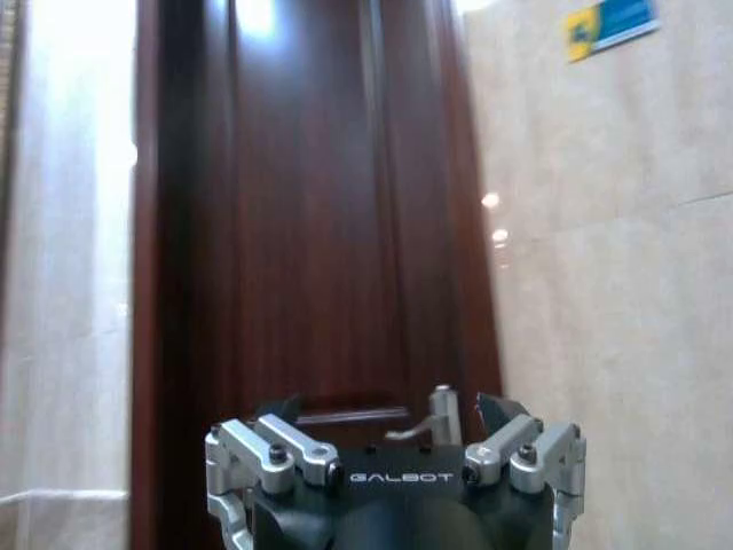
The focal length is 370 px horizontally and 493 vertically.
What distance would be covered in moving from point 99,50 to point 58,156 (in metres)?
0.256

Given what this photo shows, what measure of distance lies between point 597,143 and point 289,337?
648mm

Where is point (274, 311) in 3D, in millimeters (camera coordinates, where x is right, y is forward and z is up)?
(-222, 858, -57)

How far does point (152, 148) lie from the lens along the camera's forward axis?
2.956 feet

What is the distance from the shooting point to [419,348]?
723mm

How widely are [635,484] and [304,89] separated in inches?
33.84

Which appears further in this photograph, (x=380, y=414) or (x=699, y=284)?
(x=380, y=414)

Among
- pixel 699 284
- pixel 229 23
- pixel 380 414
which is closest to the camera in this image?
pixel 699 284

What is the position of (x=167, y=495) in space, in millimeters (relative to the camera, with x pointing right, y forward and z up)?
(-451, 819, -363)

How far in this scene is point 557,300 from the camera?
22.45 inches

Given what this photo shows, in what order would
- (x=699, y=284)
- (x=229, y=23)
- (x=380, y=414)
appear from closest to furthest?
(x=699, y=284) < (x=380, y=414) < (x=229, y=23)

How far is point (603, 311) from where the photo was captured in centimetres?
54.6

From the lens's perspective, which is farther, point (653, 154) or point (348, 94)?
point (348, 94)

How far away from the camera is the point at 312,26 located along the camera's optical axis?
0.916m

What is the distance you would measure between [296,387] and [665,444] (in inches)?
25.40

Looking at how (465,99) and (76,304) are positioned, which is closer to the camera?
(465,99)

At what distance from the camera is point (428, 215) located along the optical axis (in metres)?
0.749

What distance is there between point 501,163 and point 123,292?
2.946 ft

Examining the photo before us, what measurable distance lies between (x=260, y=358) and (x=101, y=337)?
16.69 inches

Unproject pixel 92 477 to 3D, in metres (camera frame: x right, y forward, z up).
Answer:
(-0.654, 0.865, -0.351)

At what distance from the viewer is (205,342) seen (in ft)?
3.005

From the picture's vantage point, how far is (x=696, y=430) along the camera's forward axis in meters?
0.489

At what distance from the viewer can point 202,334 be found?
92.2 centimetres
